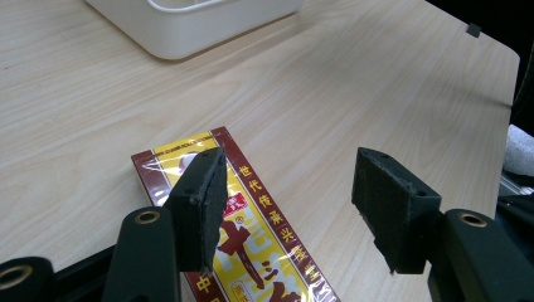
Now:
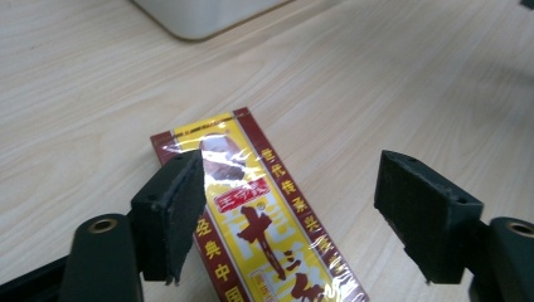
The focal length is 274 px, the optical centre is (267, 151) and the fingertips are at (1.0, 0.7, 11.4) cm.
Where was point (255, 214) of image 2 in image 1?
[234, 228]
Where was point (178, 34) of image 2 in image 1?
[157, 55]
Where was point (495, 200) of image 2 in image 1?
[452, 205]
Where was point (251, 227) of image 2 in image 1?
[230, 240]
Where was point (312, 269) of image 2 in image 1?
[289, 278]
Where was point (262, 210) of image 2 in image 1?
[241, 224]
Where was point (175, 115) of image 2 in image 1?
[154, 134]
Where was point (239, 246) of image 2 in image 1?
[220, 258]
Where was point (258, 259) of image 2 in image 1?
[238, 271]
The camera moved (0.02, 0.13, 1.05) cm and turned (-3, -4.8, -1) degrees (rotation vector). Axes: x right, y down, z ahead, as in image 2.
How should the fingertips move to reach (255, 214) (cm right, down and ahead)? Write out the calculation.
Same point in image 1: (234, 228)
Lens distortion: small
Without the rotation = (234, 228) rotated by (3, 4.8, 1) degrees = (256, 212)
Parallax in y = 212 - 214 = -2 px, too small to triangulate
Depth by eye ~ 13.3 cm
Right of the camera = (x - centre x) * depth / focal length = (255 - 267) * 13.3 / 274 = -0.6 cm
Down from the camera = (y - centre y) * depth / focal length = (214 - 151) * 13.3 / 274 = 3.1 cm
Offset = (right, down, depth) - fingertips = (-0.6, 3.1, 13.3) - (1.0, 0.7, 11.4) = (-1.6, 2.4, 1.9) cm
Is that point where the fingertips would close? no
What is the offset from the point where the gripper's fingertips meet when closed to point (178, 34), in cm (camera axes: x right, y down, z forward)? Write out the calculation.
Same point in image 1: (157, 55)
Lens distortion: small
Without the rotation = (157, 55) rotated by (3, 4.8, 1) degrees = (183, 40)
Parallax in y = 40 - 34 = 6 px, too small to triangulate
Depth by eye ~ 21.7 cm
Right of the camera = (x - centre x) * depth / focal length = (178 - 267) * 21.7 / 274 = -7.0 cm
Down from the camera = (y - centre y) * depth / focal length = (34 - 151) * 21.7 / 274 = -9.3 cm
Offset = (right, down, depth) - fingertips = (-7.0, -9.3, 21.7) - (1.0, 0.7, 11.4) = (-8.0, -10.0, 10.3) cm
Is that point where the fingertips would close? no
